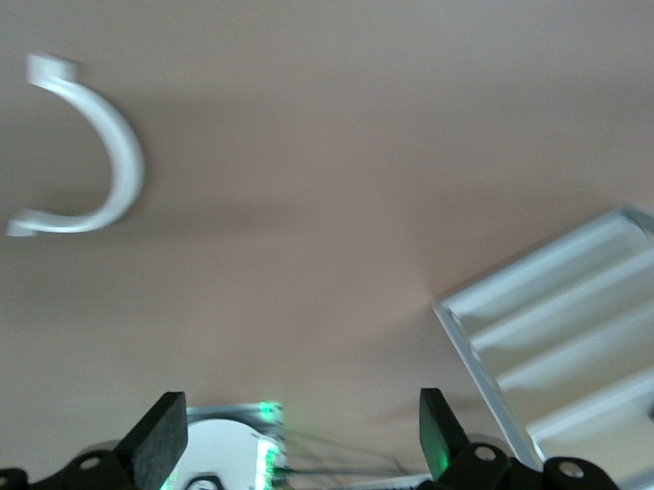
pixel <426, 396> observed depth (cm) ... 14.0
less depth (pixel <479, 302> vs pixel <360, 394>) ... pixel <479, 302>
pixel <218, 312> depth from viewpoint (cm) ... 52.9
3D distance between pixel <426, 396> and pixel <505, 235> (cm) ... 42.5
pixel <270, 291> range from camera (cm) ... 52.0
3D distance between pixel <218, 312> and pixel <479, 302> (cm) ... 34.9
